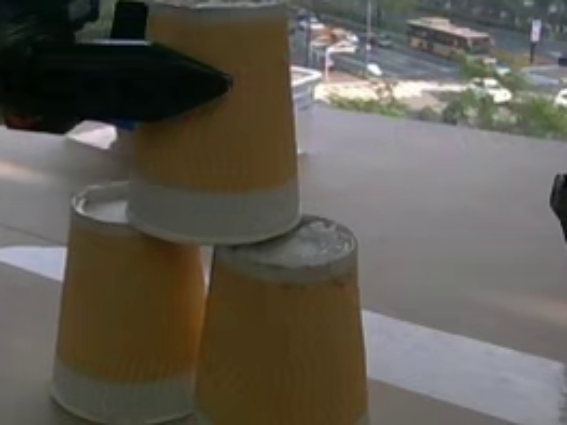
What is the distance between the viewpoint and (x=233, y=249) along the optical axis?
1.045ft

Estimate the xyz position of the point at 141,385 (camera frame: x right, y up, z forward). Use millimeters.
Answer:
(-57, -69, 346)

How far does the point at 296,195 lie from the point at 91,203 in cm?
8.3

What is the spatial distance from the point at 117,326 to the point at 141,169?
6.6cm

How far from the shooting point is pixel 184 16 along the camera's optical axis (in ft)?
0.966

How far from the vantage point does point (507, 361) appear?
1.303 feet

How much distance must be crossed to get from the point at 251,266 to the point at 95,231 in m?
0.065

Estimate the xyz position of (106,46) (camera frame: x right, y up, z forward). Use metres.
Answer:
(-0.065, 0.061, 0.305)

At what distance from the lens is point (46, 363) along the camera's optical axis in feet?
1.245

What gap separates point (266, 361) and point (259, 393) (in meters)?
0.012

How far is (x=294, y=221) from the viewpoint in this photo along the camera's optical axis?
330 mm

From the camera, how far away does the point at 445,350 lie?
40.3 centimetres

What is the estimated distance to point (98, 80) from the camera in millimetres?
305

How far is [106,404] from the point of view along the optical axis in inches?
13.61

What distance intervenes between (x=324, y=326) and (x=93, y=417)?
4.06 inches

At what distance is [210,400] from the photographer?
33.1cm

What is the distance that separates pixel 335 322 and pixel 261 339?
0.093ft

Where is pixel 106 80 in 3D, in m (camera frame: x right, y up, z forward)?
(-0.064, 0.048, 0.304)
